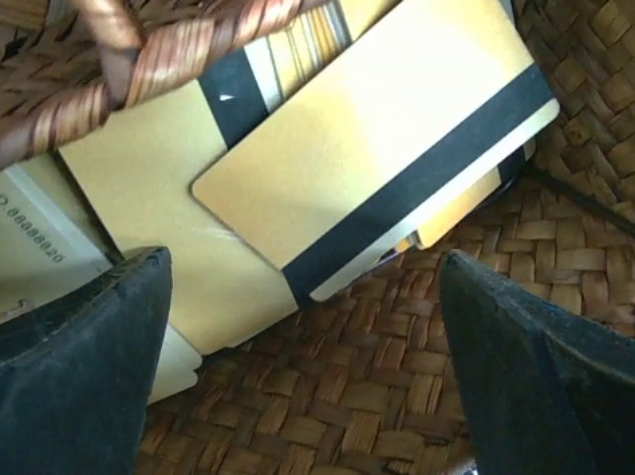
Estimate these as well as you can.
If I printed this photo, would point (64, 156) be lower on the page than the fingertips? no
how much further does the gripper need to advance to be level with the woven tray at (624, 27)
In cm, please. 2.5cm
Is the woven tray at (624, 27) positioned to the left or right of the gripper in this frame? right
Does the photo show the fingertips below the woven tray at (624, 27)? yes
